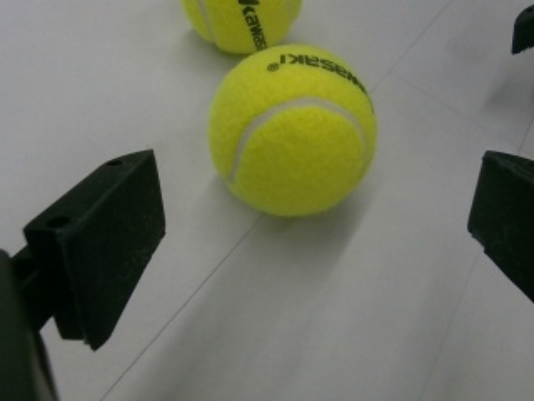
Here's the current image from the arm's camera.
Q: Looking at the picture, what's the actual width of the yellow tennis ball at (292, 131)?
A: Width-wise, the yellow tennis ball at (292, 131) comes in at 2.4 inches.
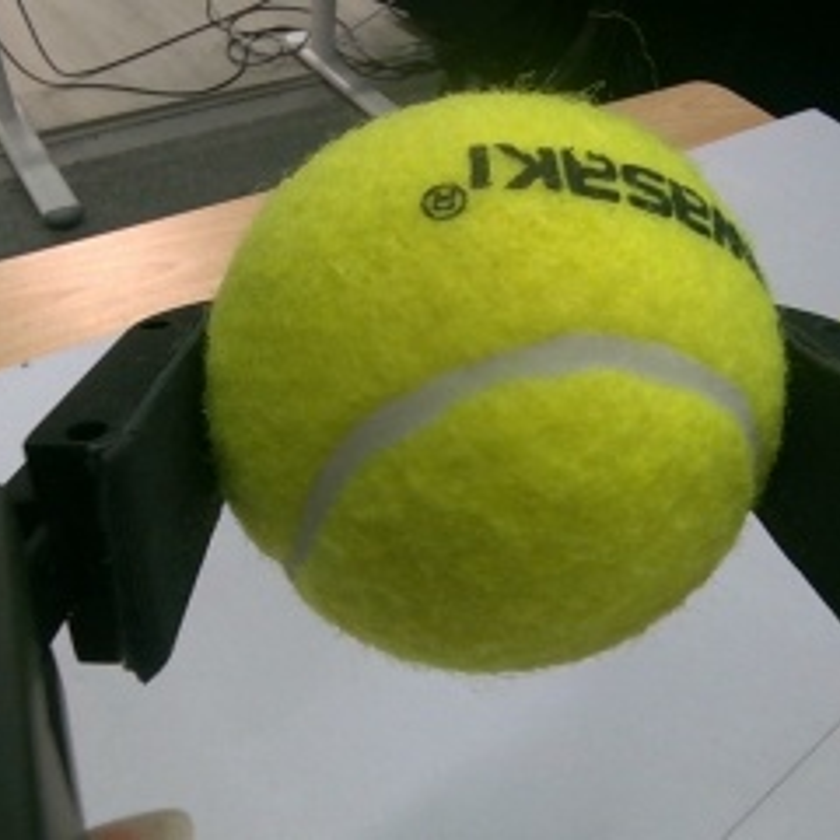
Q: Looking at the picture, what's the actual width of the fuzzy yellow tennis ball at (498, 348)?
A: Width-wise, the fuzzy yellow tennis ball at (498, 348) comes in at 2.6 inches.
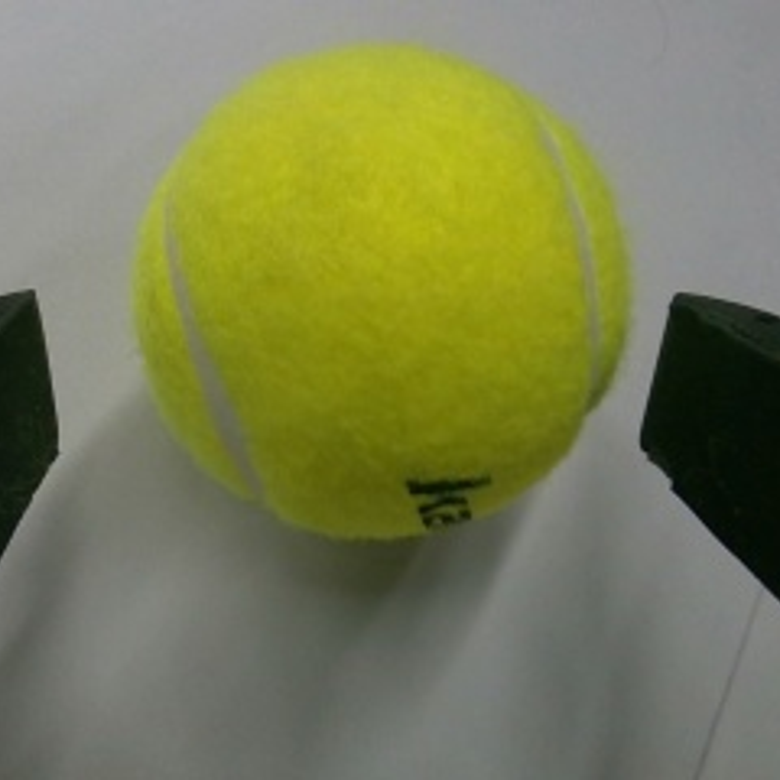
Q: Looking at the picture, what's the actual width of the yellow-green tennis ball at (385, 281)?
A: Width-wise, the yellow-green tennis ball at (385, 281) comes in at 2.3 inches.
